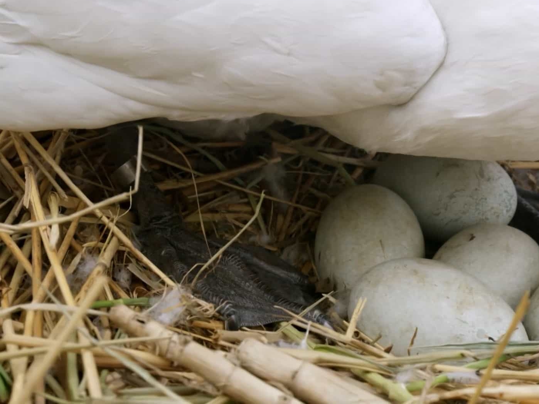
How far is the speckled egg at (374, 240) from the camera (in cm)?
133.2
